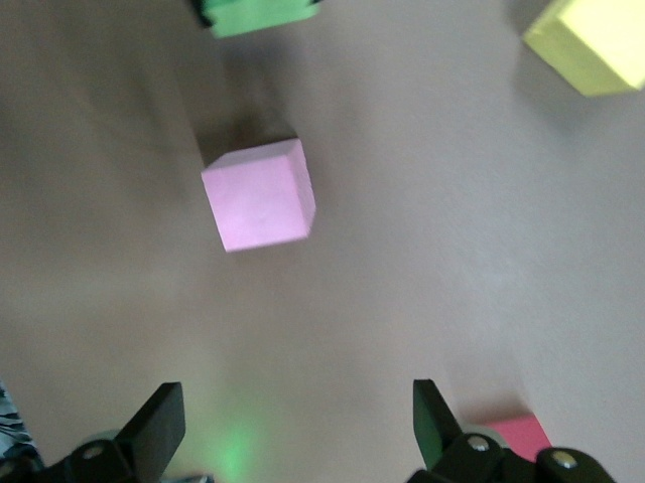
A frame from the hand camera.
To nest the cube at (x=590, y=39) onto the pink block at (x=258, y=186), which horizontal direction must the cube at (x=590, y=39) move as the camera sees it: right or left?
a) left
b) right
a
To place a cup beside the pink block at (x=258, y=186) on the side away from the cube at (x=590, y=39), should it go left or right of the pink block at (x=258, y=186) in the image?
a) left
b) right
a
Using screen coordinates where y increases downward, is the dy needed to move a cursor from the cube at (x=590, y=39) to the pink block at (x=258, y=186) negative or positive?
a) negative
b) positive
b
With y measured upward from the image's bottom edge, which of the pink block at (x=258, y=186) or the cube at (x=590, y=39) comes first when sorting by y descending?
a) the cube
b) the pink block
a
